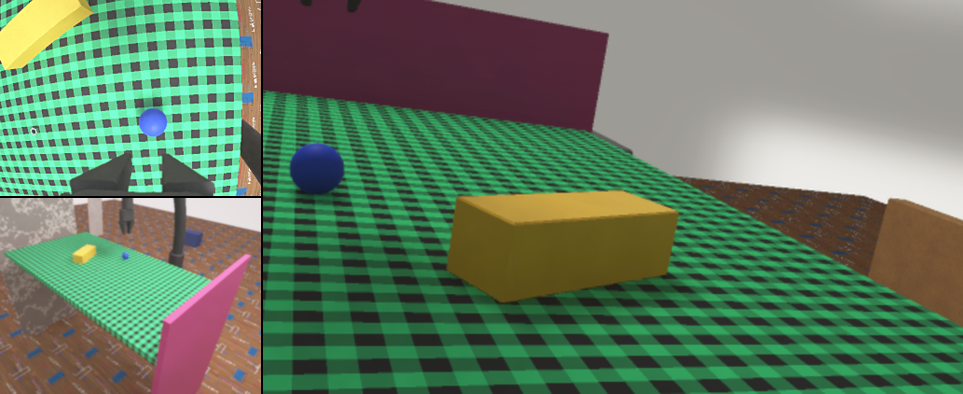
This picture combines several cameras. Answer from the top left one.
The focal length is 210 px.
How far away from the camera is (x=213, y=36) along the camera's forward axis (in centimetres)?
27.7

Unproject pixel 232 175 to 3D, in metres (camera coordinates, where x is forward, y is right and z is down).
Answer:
(0.306, 0.169, 0.127)

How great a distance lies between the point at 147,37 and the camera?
293mm

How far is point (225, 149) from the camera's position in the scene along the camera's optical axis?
0.988 feet

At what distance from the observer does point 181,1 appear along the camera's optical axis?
0.905ft

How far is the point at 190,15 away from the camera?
27.7 centimetres

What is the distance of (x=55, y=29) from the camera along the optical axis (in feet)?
0.91

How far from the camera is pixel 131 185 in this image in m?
0.34

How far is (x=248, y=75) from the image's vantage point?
0.99m

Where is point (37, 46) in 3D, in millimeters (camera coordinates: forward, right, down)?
(292, -139, -80)

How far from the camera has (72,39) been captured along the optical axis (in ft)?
1.02
